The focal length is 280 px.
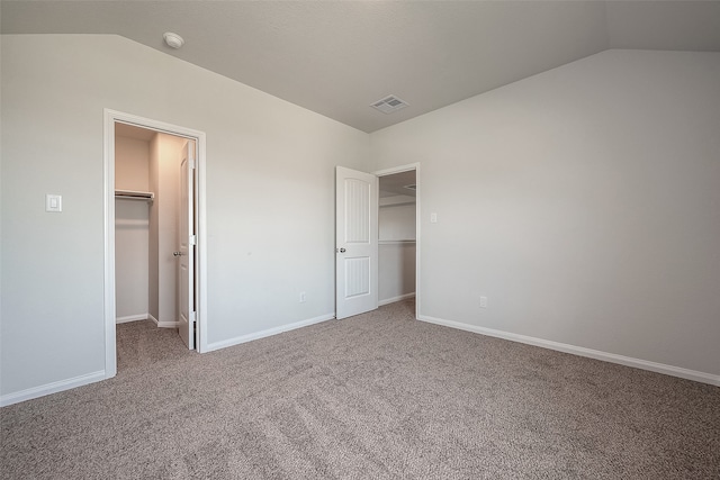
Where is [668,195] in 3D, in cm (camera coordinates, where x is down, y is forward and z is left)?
(-35, 219, -240)

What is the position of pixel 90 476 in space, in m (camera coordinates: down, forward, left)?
(1.06, 1.26, 1.21)

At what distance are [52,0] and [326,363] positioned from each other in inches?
119

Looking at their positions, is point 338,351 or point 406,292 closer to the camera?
point 338,351

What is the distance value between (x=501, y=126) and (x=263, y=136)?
2.56m

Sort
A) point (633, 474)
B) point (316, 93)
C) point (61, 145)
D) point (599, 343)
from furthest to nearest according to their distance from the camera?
point (316, 93) > point (599, 343) > point (61, 145) > point (633, 474)

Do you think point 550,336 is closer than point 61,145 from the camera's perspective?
No

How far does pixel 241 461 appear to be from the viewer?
53.1 inches

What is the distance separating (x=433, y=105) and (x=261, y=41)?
2.02 m

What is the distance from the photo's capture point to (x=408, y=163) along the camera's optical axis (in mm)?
3785

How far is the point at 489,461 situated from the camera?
1341mm

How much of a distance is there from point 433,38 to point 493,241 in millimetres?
2018

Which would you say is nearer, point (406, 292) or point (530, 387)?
point (530, 387)

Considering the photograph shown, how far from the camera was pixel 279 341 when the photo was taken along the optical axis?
2.92 m

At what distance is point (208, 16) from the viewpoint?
78.0 inches

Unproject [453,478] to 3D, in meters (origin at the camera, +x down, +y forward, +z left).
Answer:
(1.06, 1.25, -0.42)

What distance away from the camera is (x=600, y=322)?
8.09 feet

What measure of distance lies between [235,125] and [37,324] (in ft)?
7.15

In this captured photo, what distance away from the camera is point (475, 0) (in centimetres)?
187

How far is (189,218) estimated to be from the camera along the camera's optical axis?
2.68 meters

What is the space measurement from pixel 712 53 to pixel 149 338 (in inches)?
217

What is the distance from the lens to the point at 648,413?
171cm

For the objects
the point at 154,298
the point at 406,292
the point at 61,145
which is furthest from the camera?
the point at 406,292
